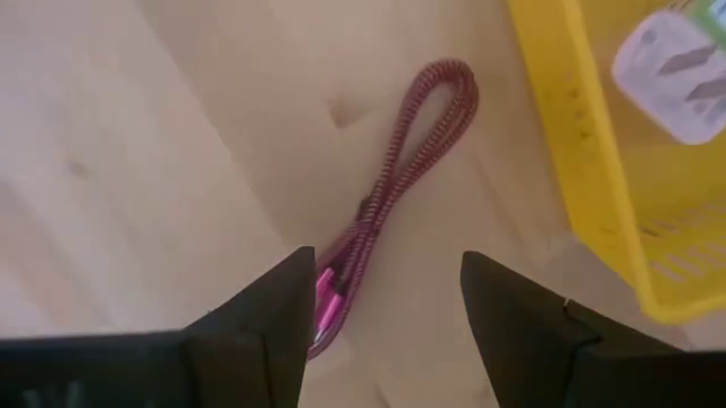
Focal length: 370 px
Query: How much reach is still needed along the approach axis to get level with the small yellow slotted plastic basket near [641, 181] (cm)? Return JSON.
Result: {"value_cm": 5.9}
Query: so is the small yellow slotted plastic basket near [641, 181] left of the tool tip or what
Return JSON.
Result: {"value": false}
